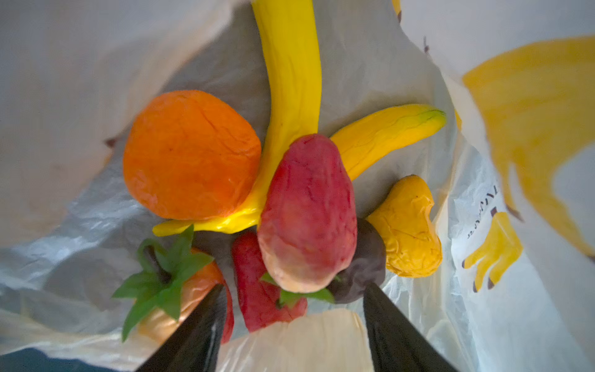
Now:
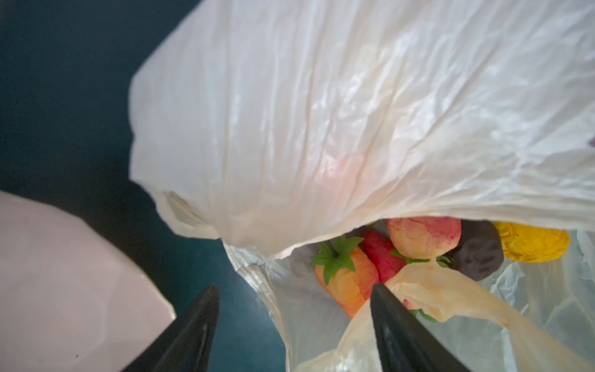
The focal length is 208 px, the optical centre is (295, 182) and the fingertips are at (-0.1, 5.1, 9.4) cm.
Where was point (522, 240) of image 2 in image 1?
[404, 258]
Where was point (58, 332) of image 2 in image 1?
out of view
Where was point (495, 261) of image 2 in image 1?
[377, 280]
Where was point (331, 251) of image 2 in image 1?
[157, 273]
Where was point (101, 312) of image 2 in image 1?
out of view
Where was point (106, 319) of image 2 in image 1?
out of view
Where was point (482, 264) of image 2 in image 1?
[363, 286]
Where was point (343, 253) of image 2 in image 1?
[179, 277]
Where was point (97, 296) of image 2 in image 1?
out of view
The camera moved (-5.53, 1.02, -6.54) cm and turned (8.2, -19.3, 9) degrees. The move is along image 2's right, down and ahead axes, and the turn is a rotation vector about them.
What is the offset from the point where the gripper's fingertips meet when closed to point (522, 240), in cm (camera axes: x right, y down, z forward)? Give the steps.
Same point in image 1: (404, 258)
Lens distortion: small
Without the rotation = (404, 258) rotated by (-8.2, 19.3, -9) degrees = (552, 293)
Disparity in y = 293 - 240 = 53 px
Pixels from centre = 293 - 182 = 111 px
Depth = (focal length * move down - pixels from centre * move ahead) / disparity = (208 * 1.02 - 111 * (-6.54)) / 53 = (212.16 - (-725.94)) / 53 = 938.1 / 53 = 17.7 cm
Right of the camera: about 19.3 cm
Down from the camera: about 4.6 cm
From the fingertips = (right, down, depth) - fingertips = (19.3, 4.6, 17.7) - (-0.1, 5.1, 9.4) = (19.4, -0.5, 8.3) cm
Is that point where the fingertips would close? no
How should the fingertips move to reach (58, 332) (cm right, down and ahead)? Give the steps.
Same point in image 1: out of view, so can't triangulate
Estimated depth: about 17.2 cm
Right of the camera: about -19.6 cm
Down from the camera: about 11.6 cm
From the fingertips = (right, down, depth) - fingertips = (-19.6, 11.6, 17.2) - (-0.1, 5.1, 9.4) = (-19.5, 6.5, 7.8) cm
Is that point where the fingertips would close? no
